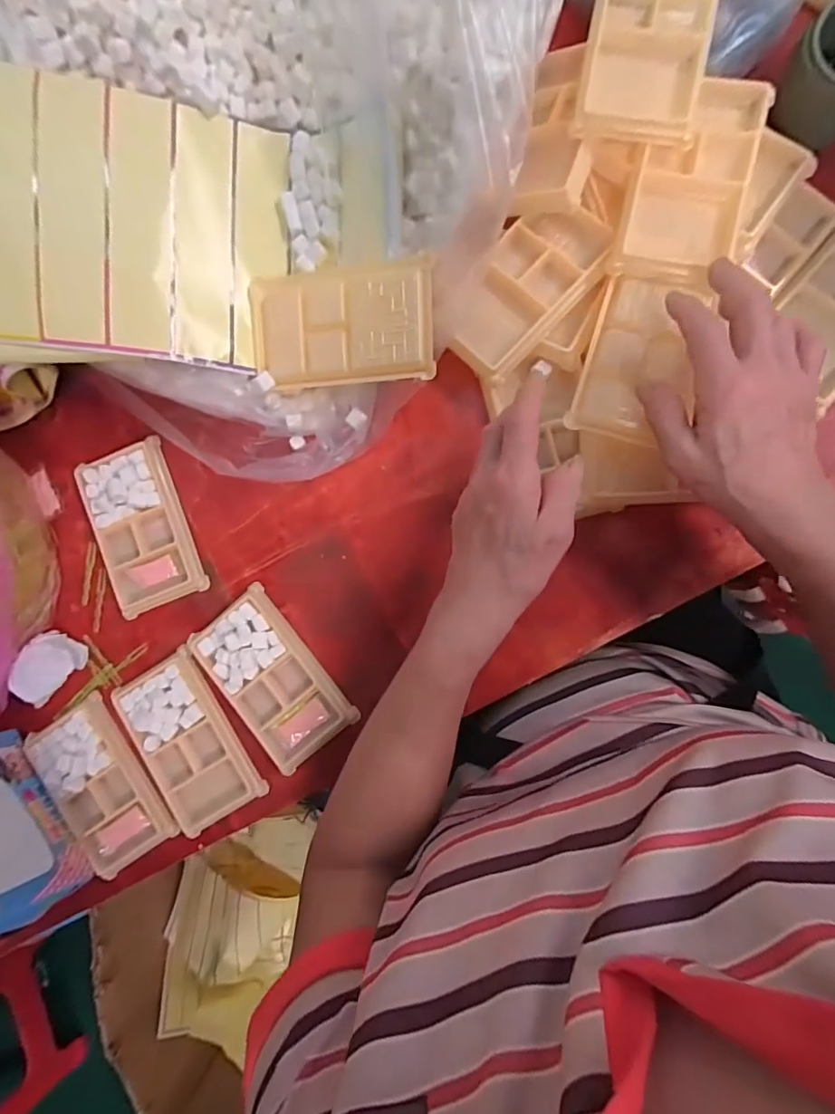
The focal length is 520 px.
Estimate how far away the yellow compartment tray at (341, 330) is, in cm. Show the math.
Opposite edges: (252, 322), (432, 322)
Physical span ≈ 12.9 cm
Span in the image = 432 - 252 = 180 px
Depth = focal length * physical span / span in the image = 520 * 12.9 / 180 = 37.3 cm
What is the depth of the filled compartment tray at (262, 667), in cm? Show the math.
Opposite edges: (221, 614), (323, 746)
Physical span ≈ 13.5 cm
Span in the image = sqrt((323 - 221)^2 + (746 - 614)^2) = 167 px
Depth = focal length * physical span / span in the image = 520 * 13.5 / 167 = 42.0 cm
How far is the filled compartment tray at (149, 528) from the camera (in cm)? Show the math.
Opposite edges: (113, 452), (167, 603)
Physical span ≈ 13.6 cm
Span in the image = sqrt((167 - 113)^2 + (603 - 452)^2) = 160 px
Depth = focal length * physical span / span in the image = 520 * 13.6 / 160 = 44.2 cm
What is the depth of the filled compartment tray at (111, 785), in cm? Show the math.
Opposite edges: (58, 717), (140, 857)
Physical span ≈ 13.6 cm
Span in the image = sqrt((140 - 58)^2 + (857 - 717)^2) = 162 px
Depth = focal length * physical span / span in the image = 520 * 13.6 / 162 = 43.7 cm
